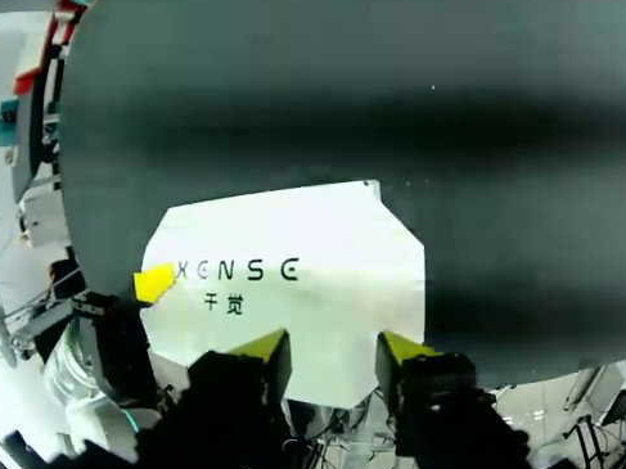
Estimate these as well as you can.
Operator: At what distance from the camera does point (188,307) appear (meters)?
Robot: About 0.221 m from the camera.
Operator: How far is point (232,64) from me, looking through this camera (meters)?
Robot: Maybe 0.218 m.
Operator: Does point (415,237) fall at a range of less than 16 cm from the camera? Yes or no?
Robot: No
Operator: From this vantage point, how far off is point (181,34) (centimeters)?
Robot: 22.5 cm.
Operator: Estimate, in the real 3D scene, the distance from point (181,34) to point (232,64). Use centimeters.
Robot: Best guess: 10.6 cm.
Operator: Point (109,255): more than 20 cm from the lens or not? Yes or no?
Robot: Yes
